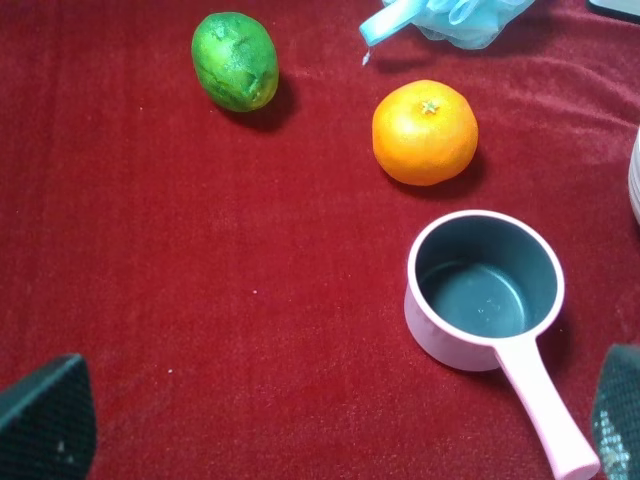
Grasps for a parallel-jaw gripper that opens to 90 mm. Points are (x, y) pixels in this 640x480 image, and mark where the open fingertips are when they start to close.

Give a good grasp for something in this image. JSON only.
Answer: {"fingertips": [[361, 129], [486, 152]]}

